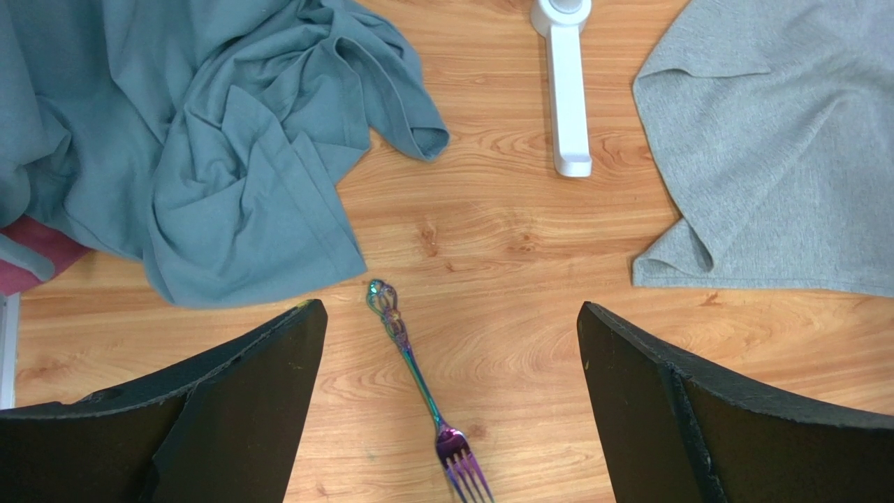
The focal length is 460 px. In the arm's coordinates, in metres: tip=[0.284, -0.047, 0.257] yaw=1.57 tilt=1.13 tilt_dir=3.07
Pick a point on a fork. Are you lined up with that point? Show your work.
Fork: pixel (451, 444)
Spot straight below the gripper: (411, 348)
Offset right in the picture ≈ 0.035 m
Offset up in the picture ≈ -0.078 m
Picture right, in the arm's axes = (cos(yaw), sin(yaw)) = (cos(1.57), sin(1.57)) = (0.001, 1.000)
Picture up, in the arm's axes = (-sin(yaw), cos(yaw)) = (-1.000, 0.001)
Move = offset right · picture right + offset up · picture up = 0.035 · (0.001, 1.000) + (-0.078) · (-1.000, 0.001) = (0.078, 0.035) m
New position = tip + move = (0.284, -0.047) + (0.078, 0.035) = (0.362, -0.012) m
Length of the move = √(0.078² + 0.035²) = 0.085 m
Lined up (within 0.02 m)? 0.085 ≥ 0.02, so no
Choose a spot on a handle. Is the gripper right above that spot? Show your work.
Handle: pixel (383, 294)
Spot straight below the gripper: (411, 348)
Offset right in the picture ≈ -0.026 m
Offset up in the picture ≈ 0.045 m
Picture right, in the arm's axes = (cos(yaw), sin(yaw)) = (cos(1.57), sin(1.57)) = (0.001, 1.000)
Picture up, in the arm's axes = (-sin(yaw), cos(yaw)) = (-1.000, 0.001)
Move = offset right · picture right + offset up · picture up = -0.026 · (0.001, 1.000) + 0.045 · (-1.000, 0.001) = (-0.045, -0.026) m
New position = tip + move = (0.284, -0.047) + (-0.045, -0.026) = (0.239, -0.073) m
Length of the move = √((-0.045)² + (-0.026)²) = 0.052 m
Lined up (within 0.02 m)? 0.052 ≥ 0.02, so no
